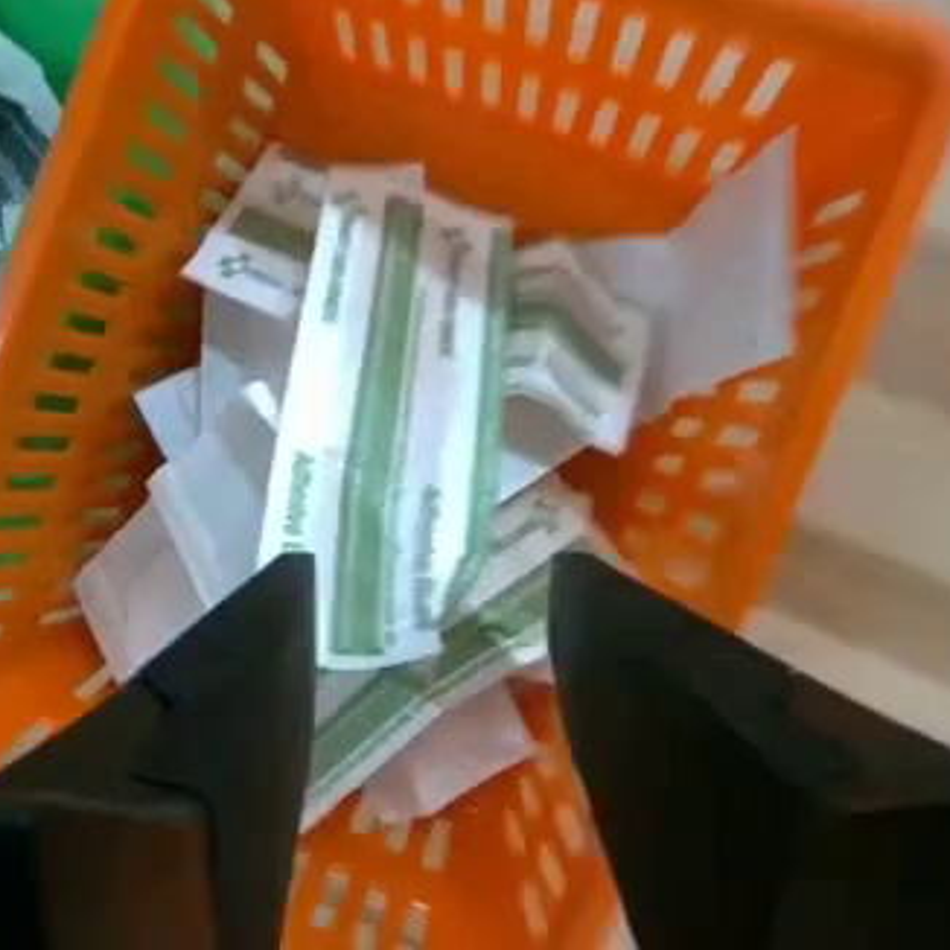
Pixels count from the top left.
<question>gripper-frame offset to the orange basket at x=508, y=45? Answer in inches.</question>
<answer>0.6 inches right, 2.4 inches up, 2.7 inches forward.</answer>
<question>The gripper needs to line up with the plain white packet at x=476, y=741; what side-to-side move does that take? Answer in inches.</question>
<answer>0.4 inches right.</answer>
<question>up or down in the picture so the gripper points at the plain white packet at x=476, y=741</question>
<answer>Down.</answer>
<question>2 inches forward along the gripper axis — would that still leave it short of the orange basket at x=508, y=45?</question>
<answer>Yep.</answer>
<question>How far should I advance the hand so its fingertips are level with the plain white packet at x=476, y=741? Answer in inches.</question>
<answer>1.6 inches.</answer>
